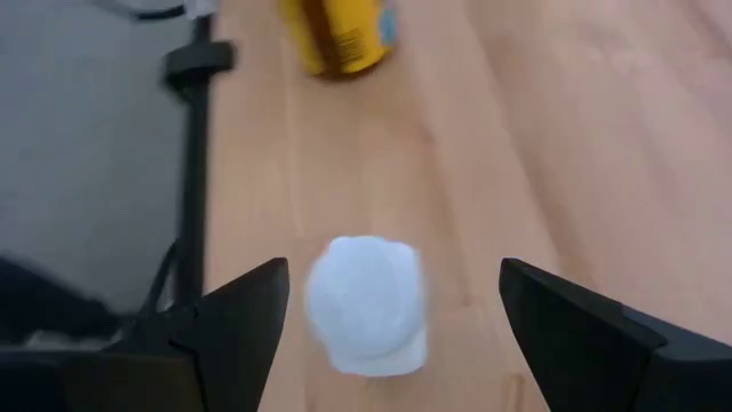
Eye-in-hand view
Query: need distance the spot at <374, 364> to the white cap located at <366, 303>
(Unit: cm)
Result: 2.5 cm
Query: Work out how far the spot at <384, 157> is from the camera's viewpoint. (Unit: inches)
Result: 9.2 in
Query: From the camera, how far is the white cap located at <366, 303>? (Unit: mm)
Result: 118 mm
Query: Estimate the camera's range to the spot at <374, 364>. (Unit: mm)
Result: 128 mm
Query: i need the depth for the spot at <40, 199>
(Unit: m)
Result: 1.288 m
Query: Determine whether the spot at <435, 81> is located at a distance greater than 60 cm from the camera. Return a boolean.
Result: false
